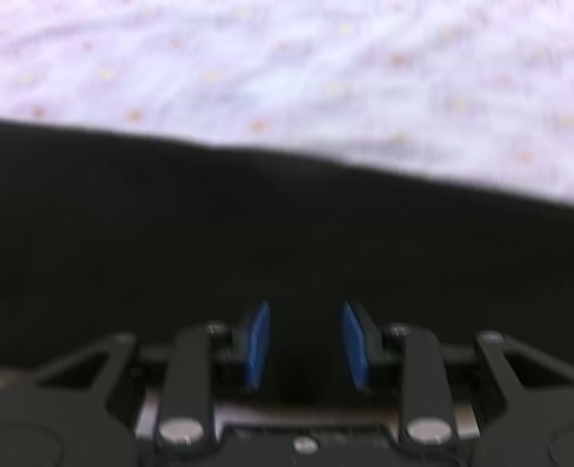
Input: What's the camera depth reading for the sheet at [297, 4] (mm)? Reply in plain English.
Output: Approximately 258 mm.
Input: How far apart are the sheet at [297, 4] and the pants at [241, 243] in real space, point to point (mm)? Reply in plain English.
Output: 187 mm or so.
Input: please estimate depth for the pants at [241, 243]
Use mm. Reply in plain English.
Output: The depth is 165 mm.
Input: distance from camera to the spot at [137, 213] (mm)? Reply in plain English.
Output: Close to 170 mm.
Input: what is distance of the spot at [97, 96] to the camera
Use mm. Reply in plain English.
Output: Its depth is about 212 mm.
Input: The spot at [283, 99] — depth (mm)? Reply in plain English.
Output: 204 mm, roughly.
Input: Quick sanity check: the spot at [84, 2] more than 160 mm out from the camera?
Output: Yes
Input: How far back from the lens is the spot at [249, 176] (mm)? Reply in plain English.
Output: It's roughly 174 mm from the lens.
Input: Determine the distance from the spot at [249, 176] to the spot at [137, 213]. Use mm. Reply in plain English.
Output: Straight line: 50 mm.
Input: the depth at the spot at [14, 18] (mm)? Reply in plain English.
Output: Looks like 283 mm.
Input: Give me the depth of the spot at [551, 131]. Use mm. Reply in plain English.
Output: Its depth is about 192 mm.
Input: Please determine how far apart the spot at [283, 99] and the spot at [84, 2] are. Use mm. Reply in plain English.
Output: I'd say 222 mm.
